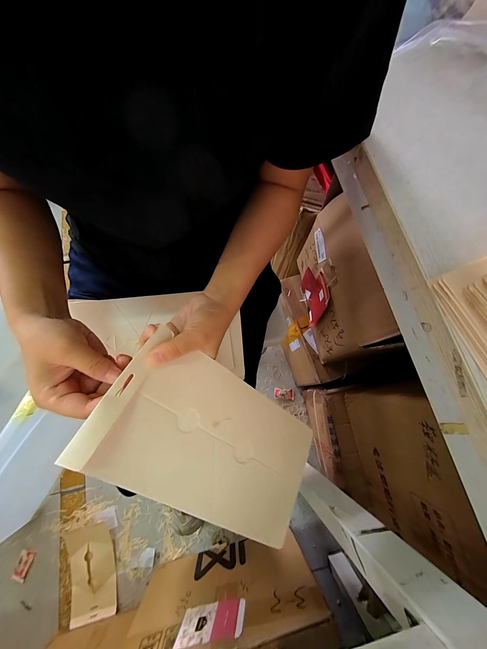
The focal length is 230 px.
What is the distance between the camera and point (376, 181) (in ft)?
0.788

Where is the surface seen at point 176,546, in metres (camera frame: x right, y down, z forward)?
(-0.209, 0.695, 0.722)

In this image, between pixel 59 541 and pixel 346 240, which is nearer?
pixel 346 240

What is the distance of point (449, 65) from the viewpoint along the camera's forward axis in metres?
0.275

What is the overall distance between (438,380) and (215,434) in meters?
0.228

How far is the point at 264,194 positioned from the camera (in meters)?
0.286

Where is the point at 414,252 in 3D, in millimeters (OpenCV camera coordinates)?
(158, -66, 214)

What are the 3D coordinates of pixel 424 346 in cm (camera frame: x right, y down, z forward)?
(18.7, 2.3, 24.0)

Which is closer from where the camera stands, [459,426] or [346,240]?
[459,426]

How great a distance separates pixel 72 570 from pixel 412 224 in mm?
1169

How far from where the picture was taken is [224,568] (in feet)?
2.051

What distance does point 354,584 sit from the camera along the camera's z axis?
2.038ft

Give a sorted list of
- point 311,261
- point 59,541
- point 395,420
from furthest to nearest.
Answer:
point 59,541 → point 311,261 → point 395,420

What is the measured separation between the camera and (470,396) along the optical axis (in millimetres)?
188

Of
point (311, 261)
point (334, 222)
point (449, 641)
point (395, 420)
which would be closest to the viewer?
point (449, 641)

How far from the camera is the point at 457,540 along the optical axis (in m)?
0.337

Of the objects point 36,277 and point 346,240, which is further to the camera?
point 346,240

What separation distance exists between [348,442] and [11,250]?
2.396ft

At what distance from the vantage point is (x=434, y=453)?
0.347 meters

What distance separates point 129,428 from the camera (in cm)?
19.1

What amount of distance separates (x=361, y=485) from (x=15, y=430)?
0.780 m

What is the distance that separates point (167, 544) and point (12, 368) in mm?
809

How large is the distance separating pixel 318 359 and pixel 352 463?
0.882ft
